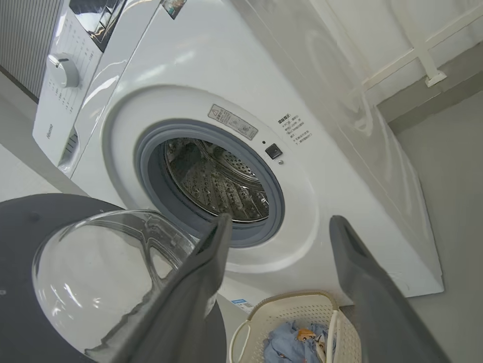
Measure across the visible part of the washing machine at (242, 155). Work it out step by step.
Actual size ≈ 87.4 cm
Edges: (47, 155), (405, 155)
Size in the image = 405 − 47 = 358 px
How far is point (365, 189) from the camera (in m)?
0.366
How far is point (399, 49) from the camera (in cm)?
96.2
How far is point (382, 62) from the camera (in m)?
1.010
